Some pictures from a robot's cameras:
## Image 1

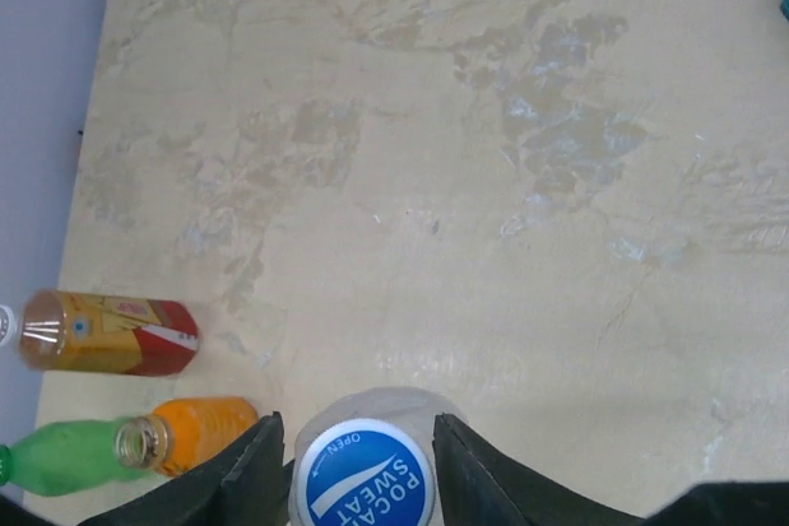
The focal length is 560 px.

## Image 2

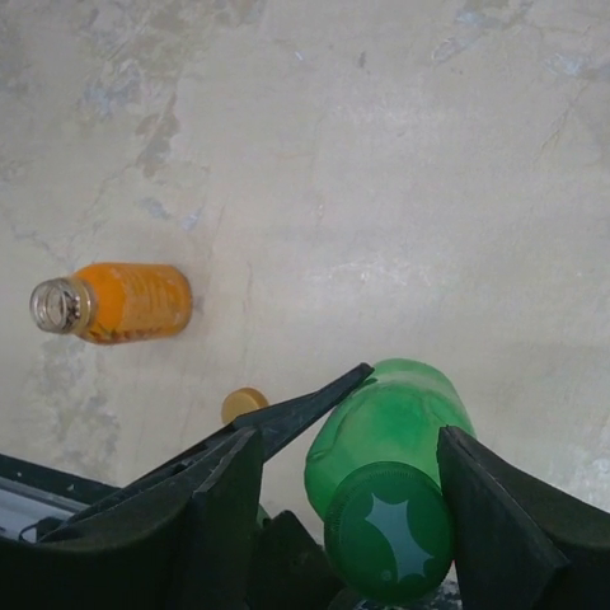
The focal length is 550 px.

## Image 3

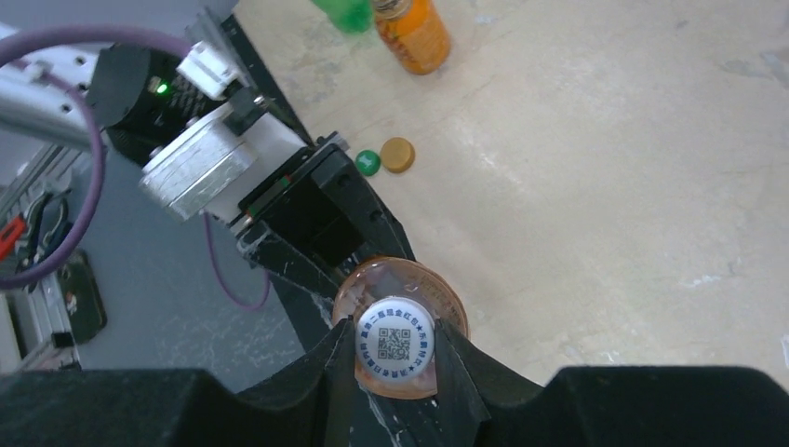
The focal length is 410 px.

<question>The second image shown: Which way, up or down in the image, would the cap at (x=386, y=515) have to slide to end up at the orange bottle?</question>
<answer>up</answer>
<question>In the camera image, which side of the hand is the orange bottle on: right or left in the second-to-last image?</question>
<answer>left</answer>
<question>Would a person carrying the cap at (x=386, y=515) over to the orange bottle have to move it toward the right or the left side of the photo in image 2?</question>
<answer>left</answer>
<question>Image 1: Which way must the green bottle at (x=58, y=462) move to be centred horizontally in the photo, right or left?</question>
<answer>right</answer>
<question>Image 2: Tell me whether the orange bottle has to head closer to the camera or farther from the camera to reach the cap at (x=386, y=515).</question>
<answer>closer</answer>
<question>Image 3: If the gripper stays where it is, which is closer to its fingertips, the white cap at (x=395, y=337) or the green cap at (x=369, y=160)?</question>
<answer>white cap</answer>
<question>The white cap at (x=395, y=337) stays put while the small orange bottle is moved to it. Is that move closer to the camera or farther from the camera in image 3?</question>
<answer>closer</answer>
